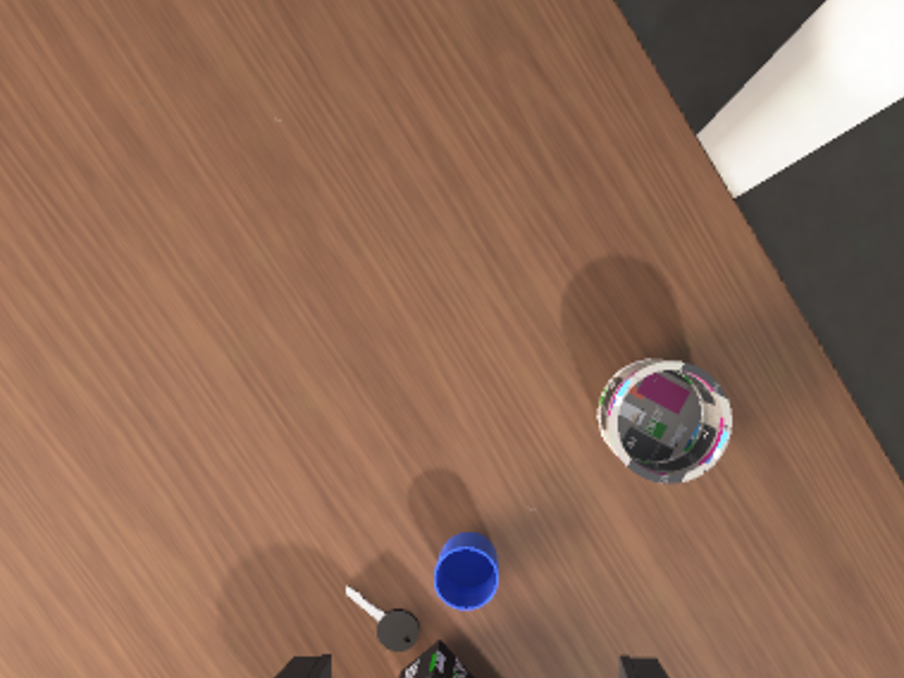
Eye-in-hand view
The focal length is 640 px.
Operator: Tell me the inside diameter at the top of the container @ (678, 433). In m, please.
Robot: 0.058
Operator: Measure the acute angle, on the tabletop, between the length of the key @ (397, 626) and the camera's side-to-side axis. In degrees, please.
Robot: 24
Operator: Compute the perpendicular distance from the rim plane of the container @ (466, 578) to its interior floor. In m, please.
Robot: 0.029
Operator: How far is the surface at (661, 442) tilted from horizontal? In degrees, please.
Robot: 0
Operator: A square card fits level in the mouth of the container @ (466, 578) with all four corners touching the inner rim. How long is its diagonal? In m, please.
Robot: 0.035
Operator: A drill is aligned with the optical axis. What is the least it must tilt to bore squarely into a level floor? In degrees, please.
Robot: 5
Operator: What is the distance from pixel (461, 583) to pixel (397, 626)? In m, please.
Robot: 0.049
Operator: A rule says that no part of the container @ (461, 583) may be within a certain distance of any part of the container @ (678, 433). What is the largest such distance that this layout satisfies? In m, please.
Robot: 0.094
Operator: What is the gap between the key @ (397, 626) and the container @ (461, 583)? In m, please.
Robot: 0.032
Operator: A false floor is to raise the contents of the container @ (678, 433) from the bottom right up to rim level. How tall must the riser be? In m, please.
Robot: 0.038
